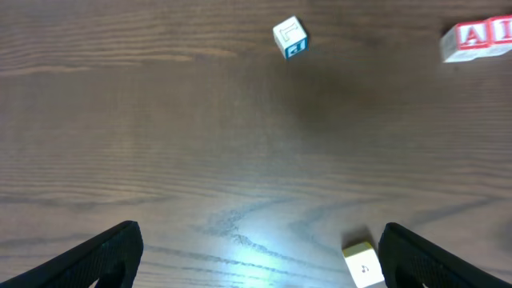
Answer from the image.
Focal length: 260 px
Measured against the claw, the white block at pixel (466, 40) lies right.
Going by the hand-eye camera, the hand must shift toward the white block at pixel (466, 40) up.
Along the tool axis, the white block at pixel (466, 40) sits beyond the tool tip by 8 inches.
